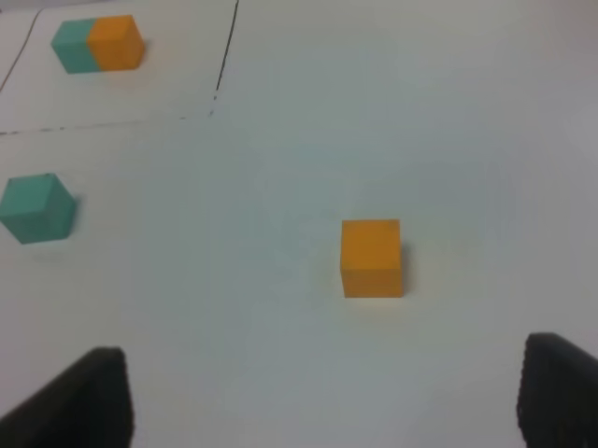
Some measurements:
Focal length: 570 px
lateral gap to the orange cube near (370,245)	right by 53 mm
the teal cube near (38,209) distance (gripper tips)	388 mm
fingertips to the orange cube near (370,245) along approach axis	251 mm
